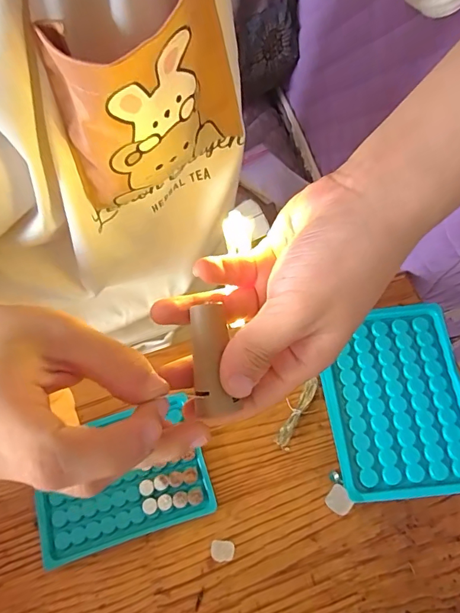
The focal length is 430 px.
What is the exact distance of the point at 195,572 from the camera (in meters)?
0.316

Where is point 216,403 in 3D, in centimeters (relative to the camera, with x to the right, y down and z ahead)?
(-0.6, 4.2, 18.6)

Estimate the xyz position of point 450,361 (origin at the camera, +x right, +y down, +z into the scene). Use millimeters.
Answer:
(162, 40, 315)

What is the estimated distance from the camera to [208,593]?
31.2cm

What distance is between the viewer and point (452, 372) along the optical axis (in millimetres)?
313

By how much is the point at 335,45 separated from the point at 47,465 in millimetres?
489

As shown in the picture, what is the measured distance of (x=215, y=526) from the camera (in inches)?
12.89

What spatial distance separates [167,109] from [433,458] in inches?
10.78

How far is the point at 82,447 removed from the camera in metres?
0.134

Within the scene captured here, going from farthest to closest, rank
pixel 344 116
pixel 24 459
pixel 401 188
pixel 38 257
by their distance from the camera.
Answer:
1. pixel 344 116
2. pixel 38 257
3. pixel 401 188
4. pixel 24 459

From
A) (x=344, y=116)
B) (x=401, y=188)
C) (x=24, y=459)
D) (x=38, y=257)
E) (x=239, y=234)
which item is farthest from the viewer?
(x=344, y=116)

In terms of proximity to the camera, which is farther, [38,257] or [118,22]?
[38,257]

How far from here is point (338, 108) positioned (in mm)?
469

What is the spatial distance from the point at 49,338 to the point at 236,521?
23.1cm

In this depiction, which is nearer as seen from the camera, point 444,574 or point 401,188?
point 401,188

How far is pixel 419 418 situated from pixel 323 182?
19.7 centimetres

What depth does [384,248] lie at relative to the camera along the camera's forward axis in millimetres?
163

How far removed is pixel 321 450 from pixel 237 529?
0.089 metres

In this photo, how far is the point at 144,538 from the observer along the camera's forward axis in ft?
1.070

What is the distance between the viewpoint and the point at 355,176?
7.01 inches

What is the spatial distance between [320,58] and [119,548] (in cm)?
52.7

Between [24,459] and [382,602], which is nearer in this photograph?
[24,459]

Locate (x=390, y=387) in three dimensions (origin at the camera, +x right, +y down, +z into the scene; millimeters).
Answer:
(117, 59, 313)
